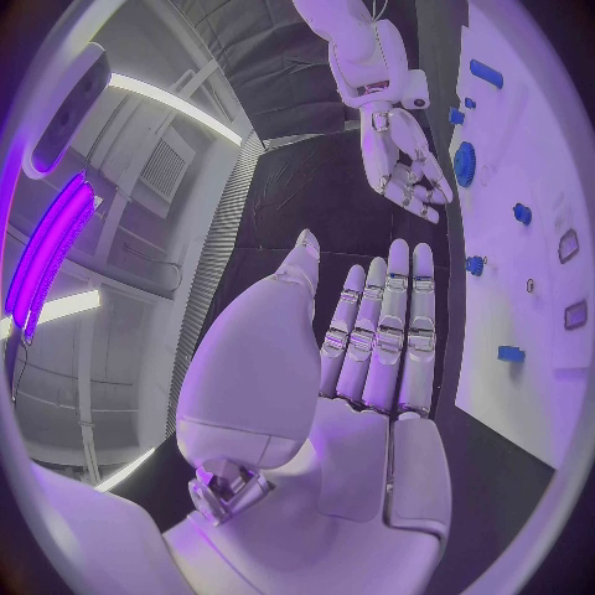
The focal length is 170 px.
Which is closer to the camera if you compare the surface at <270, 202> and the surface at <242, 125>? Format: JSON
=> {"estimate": "surface at <270, 202>"}
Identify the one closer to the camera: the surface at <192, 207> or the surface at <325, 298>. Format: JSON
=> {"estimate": "surface at <325, 298>"}
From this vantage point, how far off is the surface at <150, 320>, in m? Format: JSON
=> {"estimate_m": 1.33}
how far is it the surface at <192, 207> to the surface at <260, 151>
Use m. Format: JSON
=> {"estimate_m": 0.95}
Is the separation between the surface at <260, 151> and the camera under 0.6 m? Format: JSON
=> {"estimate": false}
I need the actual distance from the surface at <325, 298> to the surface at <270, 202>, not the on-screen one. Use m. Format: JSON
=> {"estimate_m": 0.70}
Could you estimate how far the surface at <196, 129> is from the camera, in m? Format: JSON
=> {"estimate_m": 1.65}
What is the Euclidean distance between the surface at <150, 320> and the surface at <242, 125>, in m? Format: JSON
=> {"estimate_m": 2.35}
